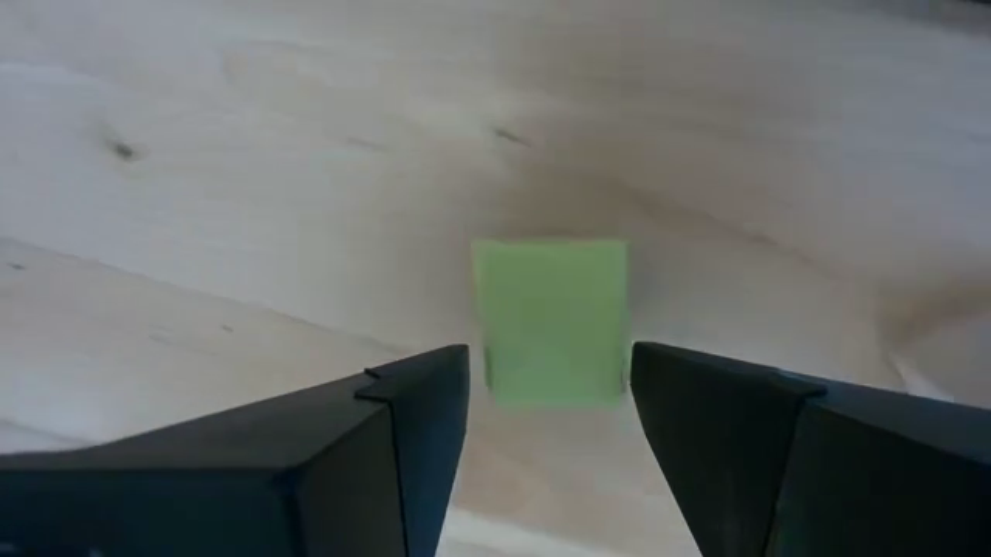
| width across the matte green block at x=548, y=283 | 1.2in. |
| the matte green block at x=548, y=283 distance from viewpoint | 4.2in. |
